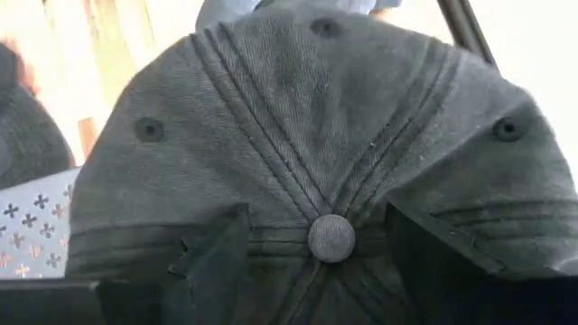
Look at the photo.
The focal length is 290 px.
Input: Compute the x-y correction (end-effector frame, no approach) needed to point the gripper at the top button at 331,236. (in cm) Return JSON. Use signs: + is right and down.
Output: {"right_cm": 0.3, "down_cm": 0.4}
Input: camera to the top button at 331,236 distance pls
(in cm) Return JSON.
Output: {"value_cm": 10.2}
